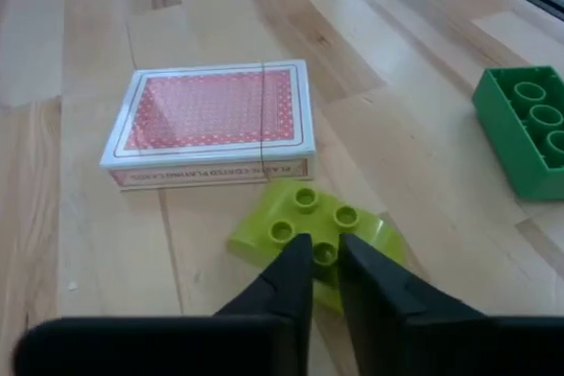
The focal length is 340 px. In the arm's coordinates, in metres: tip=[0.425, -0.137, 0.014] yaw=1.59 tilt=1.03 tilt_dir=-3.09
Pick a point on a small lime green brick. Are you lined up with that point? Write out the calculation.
Small lime green brick: at (297, 210)
Spot straight below the gripper: (329, 280)
Offset right in the picture ≈ -0.011 m
Offset up in the picture ≈ 0.017 m
Picture right, in the arm's axes = (cos(yaw), sin(yaw)) = (cos(1.59), sin(1.59)) = (-0.019, 1.000)
Picture up, in the arm's axes = (-sin(yaw), cos(yaw)) = (-1.000, -0.019)
Move = offset right × picture right + offset up × picture up = -0.011 × (-0.019, 1.000) + 0.017 × (-1.000, -0.019) = (-0.017, -0.011) m
New position = tip + move = (0.425, -0.137) + (-0.017, -0.011) = (0.408, -0.148) m
Length of the move = √((-0.017)² + (-0.011)²) = 0.02025 m
Lined up (within 0.02 m)? 0.02025 ≥ 0.02, so no
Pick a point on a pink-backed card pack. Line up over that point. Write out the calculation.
Pink-backed card pack: at (213, 128)
Spot straight below the gripper: (329, 280)
Offset right in the picture ≈ -0.049 m
Offset up in the picture ≈ 0.064 m
Picture right, in the arm's axes = (cos(yaw), sin(yaw)) = (cos(1.59), sin(1.59)) = (-0.019, 1.000)
Picture up, in the arm's axes = (-sin(yaw), cos(yaw)) = (-1.000, -0.019)
Move = offset right × picture right + offset up × picture up = -0.049 × (-0.019, 1.000) + 0.064 × (-1.000, -0.019) = (-0.063, -0.050) m
New position = tip + move = (0.425, -0.137) + (-0.063, -0.050) = (0.362, -0.187) m
Length of the move = √((-0.063)² + (-0.050)²) = 0.080 m
Lined up before the move (within 0.02 m)? 0.080 ≥ 0.02, so no
